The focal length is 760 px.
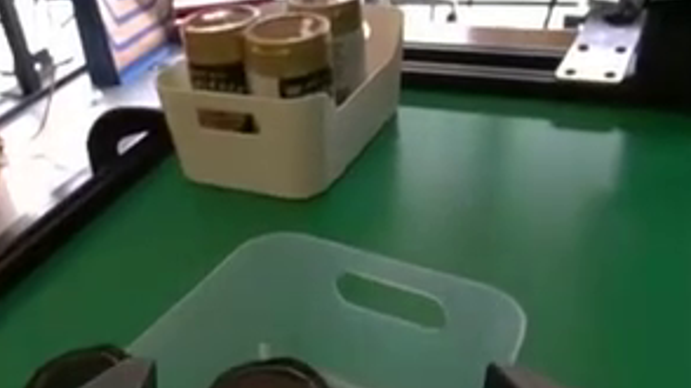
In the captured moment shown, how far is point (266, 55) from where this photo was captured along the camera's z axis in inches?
20.22

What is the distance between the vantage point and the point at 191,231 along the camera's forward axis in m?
0.53

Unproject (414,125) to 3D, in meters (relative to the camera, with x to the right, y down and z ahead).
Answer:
(0.054, -0.054, 0.646)

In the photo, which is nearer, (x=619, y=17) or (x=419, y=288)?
(x=419, y=288)

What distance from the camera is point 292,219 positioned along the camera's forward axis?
1.750ft

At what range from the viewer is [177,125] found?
0.56 metres

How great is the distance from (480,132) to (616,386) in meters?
0.28

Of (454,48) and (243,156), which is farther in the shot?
(454,48)

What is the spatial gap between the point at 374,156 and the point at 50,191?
2.02 metres

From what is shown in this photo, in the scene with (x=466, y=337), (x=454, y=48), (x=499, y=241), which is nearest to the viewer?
(x=466, y=337)

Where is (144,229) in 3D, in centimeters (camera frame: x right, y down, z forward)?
(-14.6, 2.5, 53.6)

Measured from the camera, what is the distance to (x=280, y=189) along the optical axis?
55.3 cm

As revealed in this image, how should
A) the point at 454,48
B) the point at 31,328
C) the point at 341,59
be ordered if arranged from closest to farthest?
the point at 31,328
the point at 341,59
the point at 454,48

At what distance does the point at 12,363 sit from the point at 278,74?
0.825ft

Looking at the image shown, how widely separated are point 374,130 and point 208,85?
0.474ft

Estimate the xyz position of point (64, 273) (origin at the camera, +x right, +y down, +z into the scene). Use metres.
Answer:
(-0.190, 0.053, 0.493)

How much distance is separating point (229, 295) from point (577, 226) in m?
0.25

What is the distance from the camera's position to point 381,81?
0.62 m

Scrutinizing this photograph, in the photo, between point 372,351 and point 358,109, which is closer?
point 372,351

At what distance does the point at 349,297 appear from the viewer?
15.57 inches

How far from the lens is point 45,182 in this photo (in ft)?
7.96

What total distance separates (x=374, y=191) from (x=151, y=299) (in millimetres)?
184

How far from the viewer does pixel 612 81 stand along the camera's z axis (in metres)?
0.65
